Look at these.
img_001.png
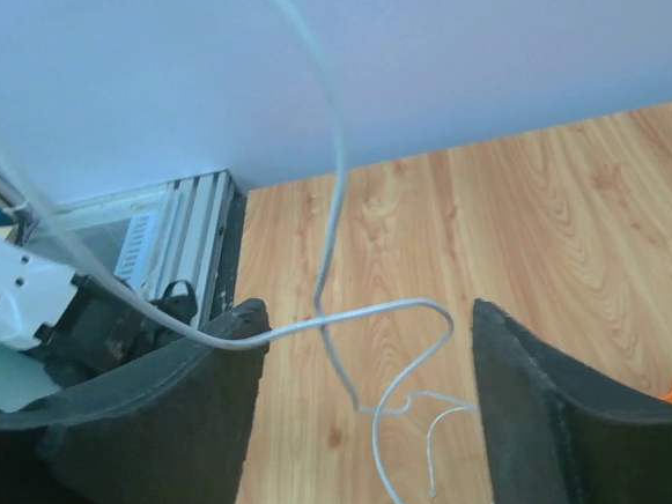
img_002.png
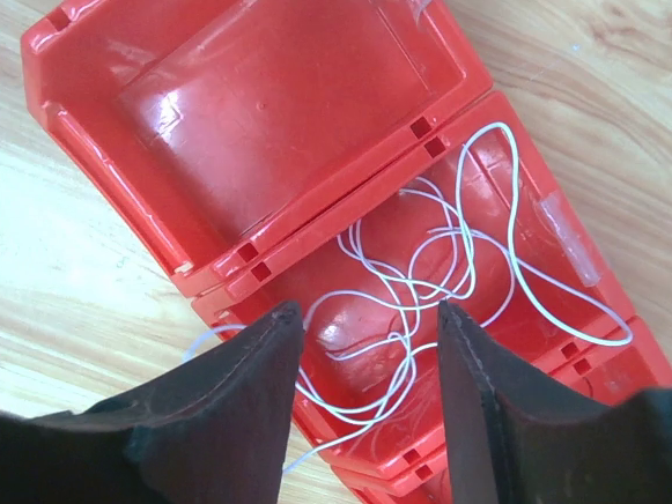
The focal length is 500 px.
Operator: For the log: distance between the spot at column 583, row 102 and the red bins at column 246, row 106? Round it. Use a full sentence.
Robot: From the spot at column 583, row 102 to the red bins at column 246, row 106 it is 19 centimeters.
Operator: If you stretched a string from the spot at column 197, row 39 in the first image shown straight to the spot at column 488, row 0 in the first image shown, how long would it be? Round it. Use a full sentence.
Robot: In the real scene, the spot at column 197, row 39 in the first image shown and the spot at column 488, row 0 in the first image shown are separated by 32 centimeters, point to point.
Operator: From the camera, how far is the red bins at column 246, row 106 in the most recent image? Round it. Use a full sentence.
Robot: The distance between the camera and the red bins at column 246, row 106 in the most recent image comes out to 28 centimeters.
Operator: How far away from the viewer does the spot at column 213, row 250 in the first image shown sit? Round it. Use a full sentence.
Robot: Relative to the camera, the spot at column 213, row 250 in the first image shown sits at a depth of 63 centimeters.
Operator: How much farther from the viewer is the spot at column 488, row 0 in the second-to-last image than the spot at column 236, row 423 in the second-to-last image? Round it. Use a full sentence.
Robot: The depth of the spot at column 488, row 0 in the second-to-last image minus the depth of the spot at column 236, row 423 in the second-to-last image comes out to 40 centimeters.
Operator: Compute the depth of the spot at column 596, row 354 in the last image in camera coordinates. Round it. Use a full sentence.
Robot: The estimated depth of the spot at column 596, row 354 in the last image from the camera is 21 centimeters.
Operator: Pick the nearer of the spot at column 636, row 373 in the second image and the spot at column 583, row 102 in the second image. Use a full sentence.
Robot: Measured from the camera, the closer of the spot at column 636, row 373 in the second image and the spot at column 583, row 102 in the second image is the spot at column 636, row 373 in the second image.
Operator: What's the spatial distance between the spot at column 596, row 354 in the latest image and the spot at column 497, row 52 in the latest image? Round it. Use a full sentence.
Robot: Taking depth into account, the spot at column 596, row 354 in the latest image and the spot at column 497, row 52 in the latest image are 17 centimeters apart.
